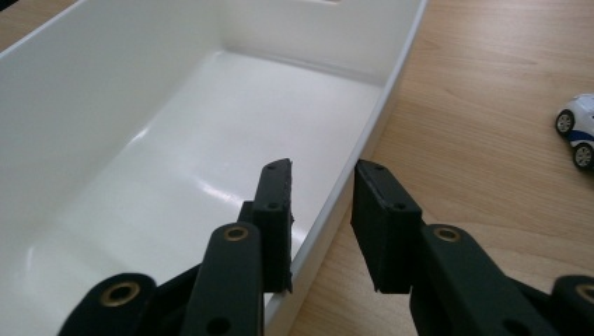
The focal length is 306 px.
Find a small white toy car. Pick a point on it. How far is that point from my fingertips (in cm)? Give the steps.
Where the fingertips would meet: at (321, 185), depth ≈ 11.2 cm
Small white toy car: at (578, 129), depth ≈ 18.4 cm
Ahead = object depth − fingertip depth = 18.4 − 11.2 = 7.2 cm
Right of the fingertips ≈ 16.3 cm
Down from the fingertips ≈ -3.0 cm
Total distance = √(ahead² + right² + down²) = √(7.2² + 16.3² + (-3.0)²) = 18.1 cm
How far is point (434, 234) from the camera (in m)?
0.070
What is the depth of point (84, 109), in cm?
21.4
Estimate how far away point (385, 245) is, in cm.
7.6
